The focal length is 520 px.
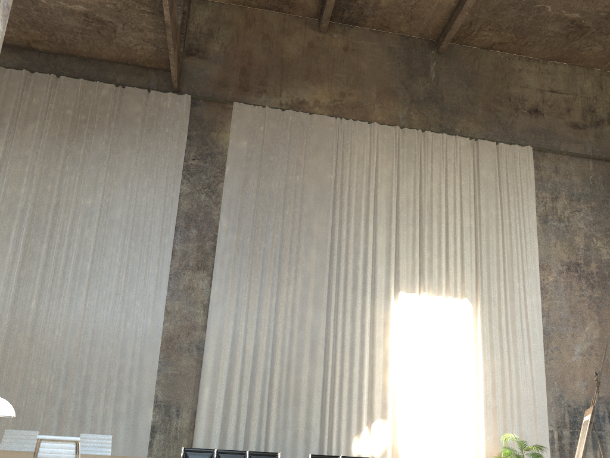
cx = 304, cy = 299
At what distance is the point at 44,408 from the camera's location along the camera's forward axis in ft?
33.3

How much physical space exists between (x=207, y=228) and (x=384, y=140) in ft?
15.9

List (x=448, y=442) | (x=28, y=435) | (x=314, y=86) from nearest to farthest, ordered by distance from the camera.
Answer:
(x=28, y=435)
(x=448, y=442)
(x=314, y=86)

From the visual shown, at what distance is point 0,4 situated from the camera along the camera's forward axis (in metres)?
3.32

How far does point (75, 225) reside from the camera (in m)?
11.1

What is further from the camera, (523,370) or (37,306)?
(523,370)

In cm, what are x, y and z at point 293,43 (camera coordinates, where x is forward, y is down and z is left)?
(1323, -646, 28)

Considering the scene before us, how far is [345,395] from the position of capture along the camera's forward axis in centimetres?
1116

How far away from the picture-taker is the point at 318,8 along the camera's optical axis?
13177 millimetres

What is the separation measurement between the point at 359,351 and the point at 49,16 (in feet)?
31.7

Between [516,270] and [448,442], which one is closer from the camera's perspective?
[448,442]

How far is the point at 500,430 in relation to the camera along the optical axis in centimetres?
1153

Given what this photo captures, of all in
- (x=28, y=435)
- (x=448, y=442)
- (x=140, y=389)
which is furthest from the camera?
(x=448, y=442)

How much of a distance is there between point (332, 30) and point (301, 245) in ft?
19.8

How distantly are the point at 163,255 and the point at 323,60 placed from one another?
652 cm

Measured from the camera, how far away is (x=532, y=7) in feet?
41.9

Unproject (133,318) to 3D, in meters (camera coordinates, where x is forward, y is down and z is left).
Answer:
(10.80, 0.39, 3.53)

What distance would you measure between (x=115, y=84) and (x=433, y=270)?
27.8ft

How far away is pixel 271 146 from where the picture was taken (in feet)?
40.2

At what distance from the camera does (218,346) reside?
1094 cm

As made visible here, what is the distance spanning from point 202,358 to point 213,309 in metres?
1.05

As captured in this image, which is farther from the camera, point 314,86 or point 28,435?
point 314,86

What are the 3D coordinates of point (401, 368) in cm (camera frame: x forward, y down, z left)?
(1145, 149, -211)
